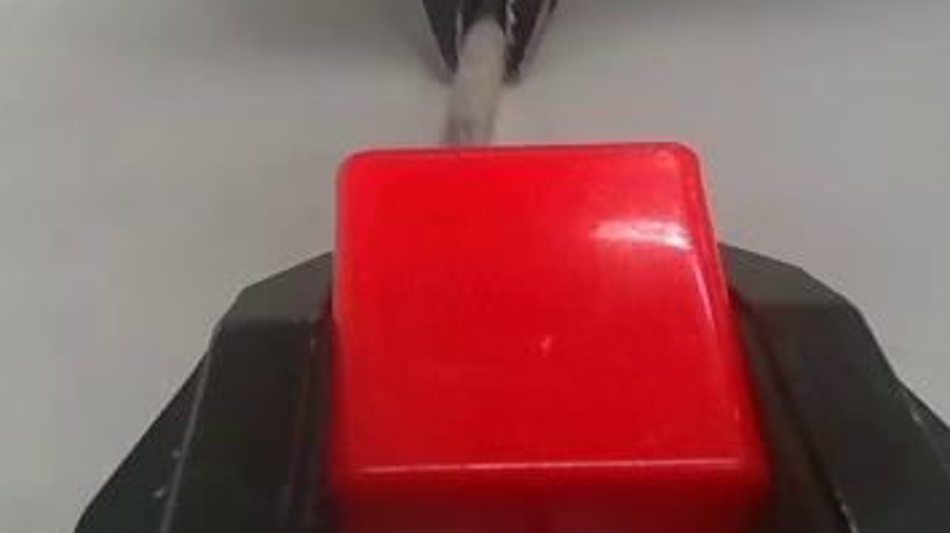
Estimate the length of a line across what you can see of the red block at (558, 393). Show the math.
Real size ≈ 2.8 cm
Endpoints: (334, 397), (748, 390)
Size in the image = √((748 − 334)² + (397 − 390)²) = 414 px
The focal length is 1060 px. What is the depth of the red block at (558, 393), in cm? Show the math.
Distance = focal length × real size ÷ size in the image = 1060 × 2.8 ÷ 414 = 7.2 cm
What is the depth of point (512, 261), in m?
0.078
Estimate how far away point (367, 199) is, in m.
0.082
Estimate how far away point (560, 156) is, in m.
0.084
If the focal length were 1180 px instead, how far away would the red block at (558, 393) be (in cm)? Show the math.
Distance = focal length × real size ÷ size in the image = 1180 × 2.8 ÷ 414 = 8.0 cm
